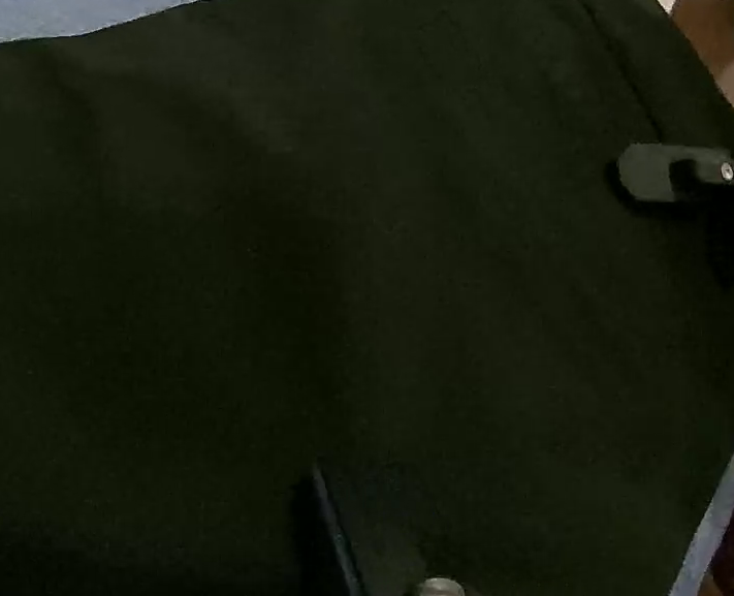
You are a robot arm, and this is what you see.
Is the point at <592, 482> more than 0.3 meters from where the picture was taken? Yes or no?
No.
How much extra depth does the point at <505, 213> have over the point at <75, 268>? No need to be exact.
Approximately 0.06 meters.
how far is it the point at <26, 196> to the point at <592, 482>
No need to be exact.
Approximately 0.15 meters.
